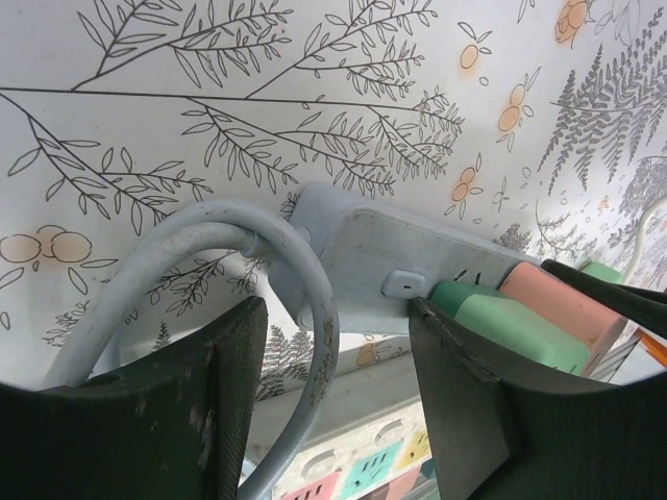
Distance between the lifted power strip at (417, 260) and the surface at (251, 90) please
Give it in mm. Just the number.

74

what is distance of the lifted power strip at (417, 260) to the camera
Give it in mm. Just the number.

138

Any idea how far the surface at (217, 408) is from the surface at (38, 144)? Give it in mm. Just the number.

72

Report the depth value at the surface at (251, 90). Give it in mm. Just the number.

110

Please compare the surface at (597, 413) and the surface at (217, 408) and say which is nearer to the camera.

surface at (597, 413)

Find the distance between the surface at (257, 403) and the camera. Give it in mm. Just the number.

182

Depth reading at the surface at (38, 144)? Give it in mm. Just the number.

90

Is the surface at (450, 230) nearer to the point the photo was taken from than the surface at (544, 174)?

yep

